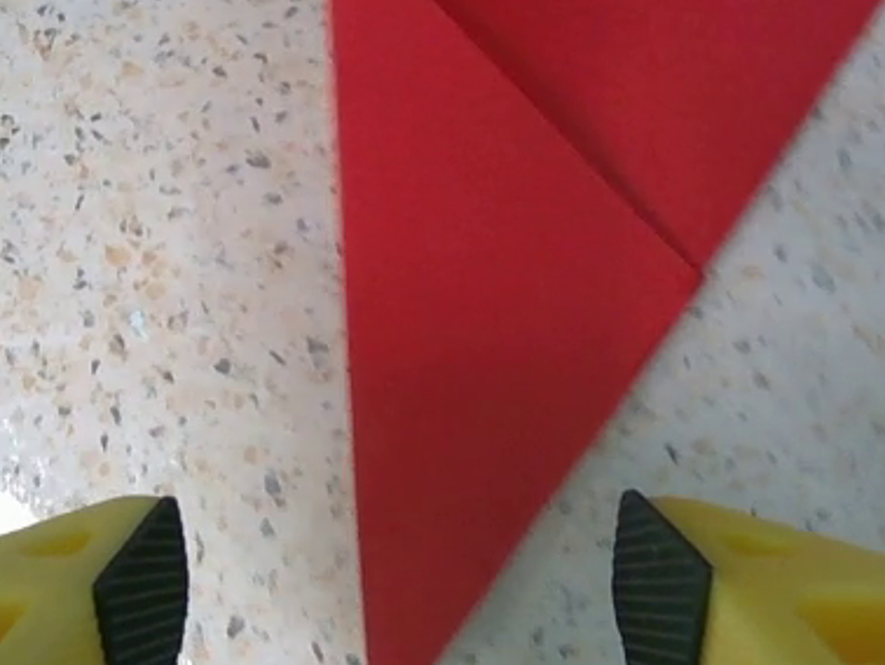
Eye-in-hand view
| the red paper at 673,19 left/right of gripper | right |
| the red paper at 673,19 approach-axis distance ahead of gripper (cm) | 9.6 |
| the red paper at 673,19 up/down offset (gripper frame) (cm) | up: 2.9 |
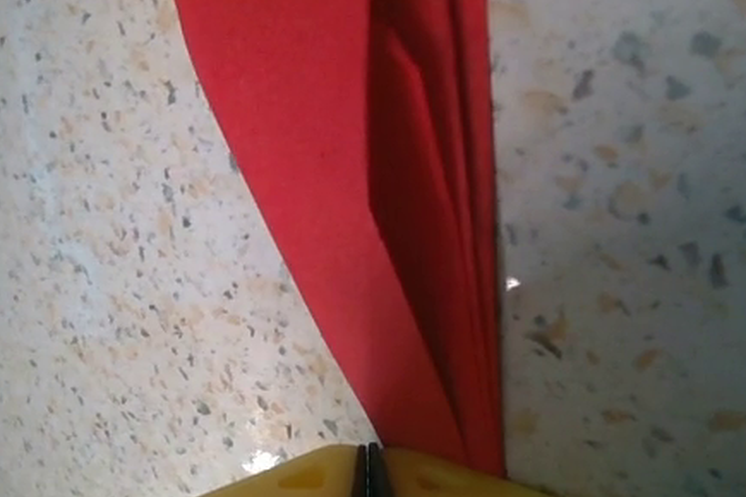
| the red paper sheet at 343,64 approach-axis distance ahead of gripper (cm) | 0.7 |
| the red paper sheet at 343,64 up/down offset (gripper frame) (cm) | up: 5.6 |
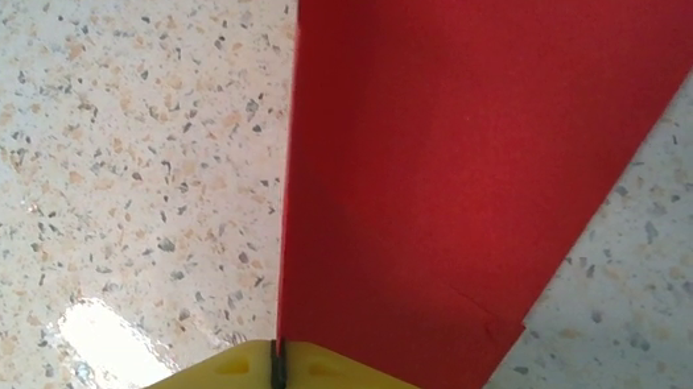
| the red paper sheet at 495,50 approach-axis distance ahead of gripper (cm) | 5.3 |
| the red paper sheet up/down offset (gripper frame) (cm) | up: 4.6 |
